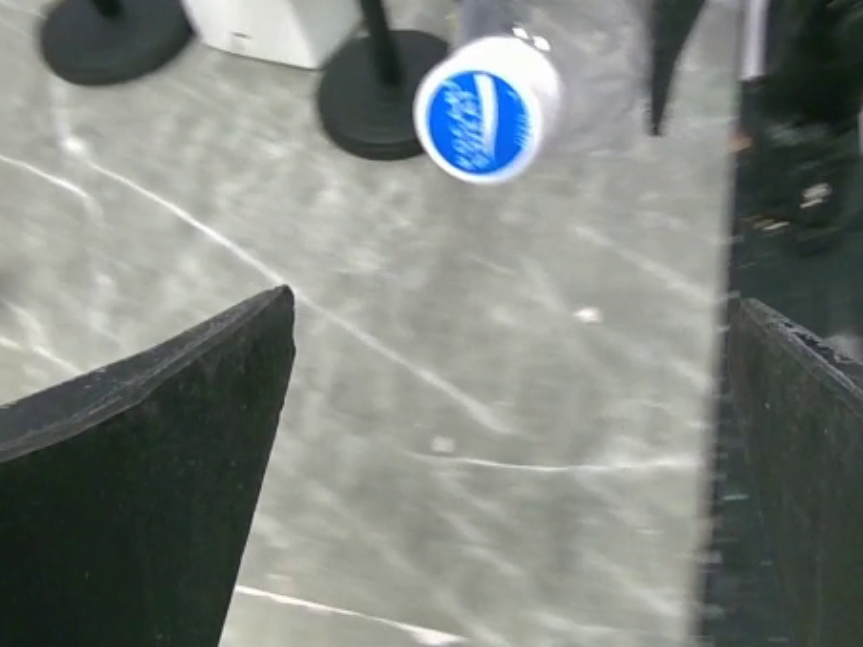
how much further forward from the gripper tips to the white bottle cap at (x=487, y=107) 45 millimetres.
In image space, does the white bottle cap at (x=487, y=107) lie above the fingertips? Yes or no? Yes.
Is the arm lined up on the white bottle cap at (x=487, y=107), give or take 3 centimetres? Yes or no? Yes.
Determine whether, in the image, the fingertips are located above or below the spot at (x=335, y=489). Above.
